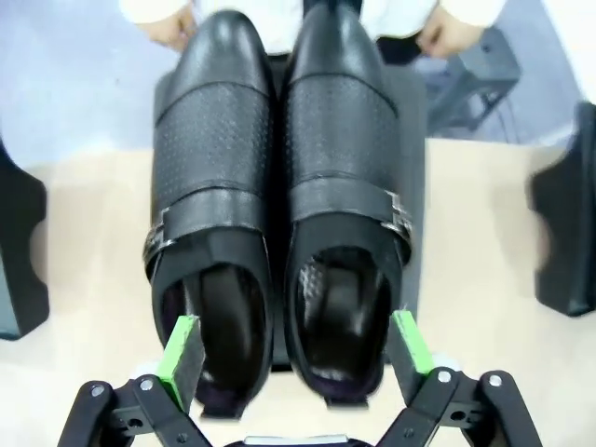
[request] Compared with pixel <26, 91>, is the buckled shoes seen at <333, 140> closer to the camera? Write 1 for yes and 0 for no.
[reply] 1
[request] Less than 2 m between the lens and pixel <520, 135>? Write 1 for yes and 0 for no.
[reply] 1
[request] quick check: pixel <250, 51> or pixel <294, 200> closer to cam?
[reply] The nearer one is pixel <294, 200>.
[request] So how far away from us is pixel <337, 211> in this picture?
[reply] Roughly 0.163 m.
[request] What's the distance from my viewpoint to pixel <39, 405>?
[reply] Somewhere near 0.295 m.
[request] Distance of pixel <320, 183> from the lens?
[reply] Roughly 0.167 m.
